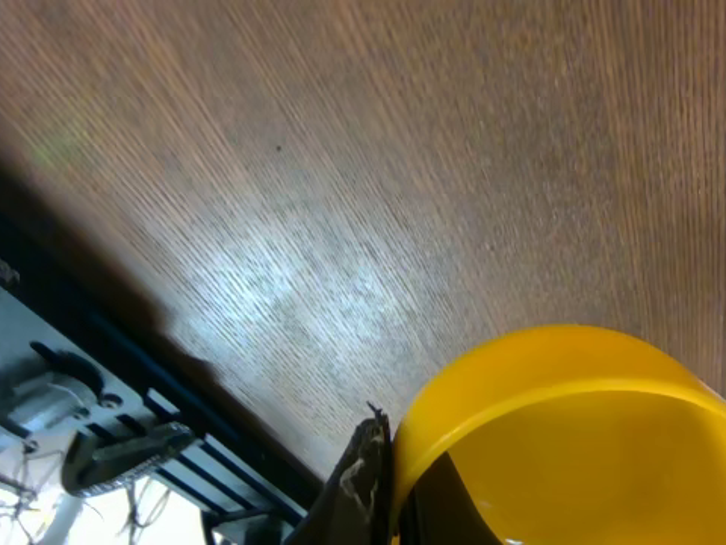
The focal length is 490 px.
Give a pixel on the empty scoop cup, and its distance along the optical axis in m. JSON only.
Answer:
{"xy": [587, 439], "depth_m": 0.099}

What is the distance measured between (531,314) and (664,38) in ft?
0.40

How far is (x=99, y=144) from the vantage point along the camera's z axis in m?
0.18

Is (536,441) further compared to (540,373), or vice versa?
(536,441)

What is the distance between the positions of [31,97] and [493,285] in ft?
0.60

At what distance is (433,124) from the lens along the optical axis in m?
0.17

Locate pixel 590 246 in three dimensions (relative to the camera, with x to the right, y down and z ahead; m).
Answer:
(0.094, -0.011, 0.195)

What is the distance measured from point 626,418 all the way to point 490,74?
112 millimetres

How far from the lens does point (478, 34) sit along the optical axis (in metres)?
0.15

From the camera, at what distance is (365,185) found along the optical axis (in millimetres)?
184

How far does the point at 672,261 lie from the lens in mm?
197

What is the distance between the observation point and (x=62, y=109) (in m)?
0.17

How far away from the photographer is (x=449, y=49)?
0.15 m

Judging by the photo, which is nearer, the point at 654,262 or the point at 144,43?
the point at 144,43

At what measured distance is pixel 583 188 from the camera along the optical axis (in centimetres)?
17.8

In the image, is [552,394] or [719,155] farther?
[719,155]

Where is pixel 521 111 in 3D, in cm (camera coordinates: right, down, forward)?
(5.4, -5.4, 16.1)
